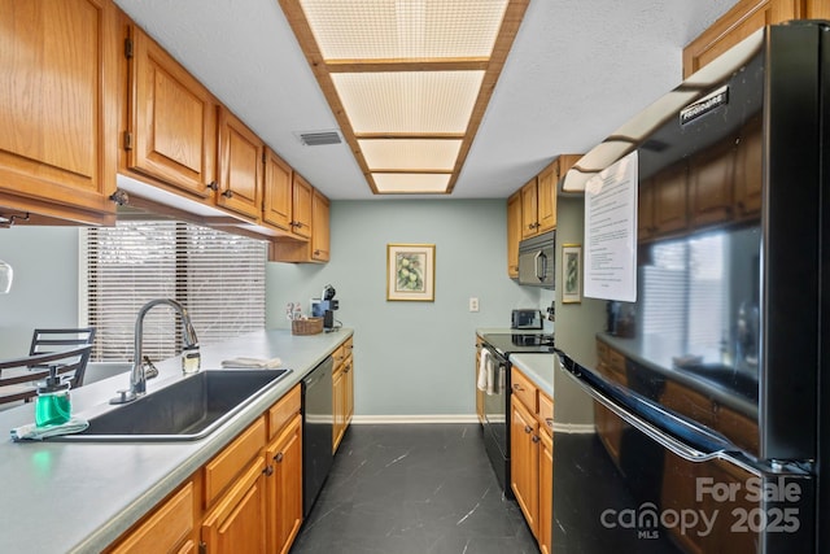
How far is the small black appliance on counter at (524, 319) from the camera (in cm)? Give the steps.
Edges: (510, 319), (542, 319)
Physical size ≈ 29.6 cm
Size in the image = 542 - 510 = 32 px
Focal length ≈ 350 px
Depth = focal length × physical size / size in the image = 350 × 29.6 / 32 = 323.8 cm
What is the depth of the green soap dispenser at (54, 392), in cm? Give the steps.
Edges: (53, 364), (52, 426)
Physical size ≈ 17.9 cm
Size in the image = √((53 - 52)² + (426 - 364)²) = 62 px
Depth = focal length × physical size / size in the image = 350 × 17.9 / 62 = 101.0 cm
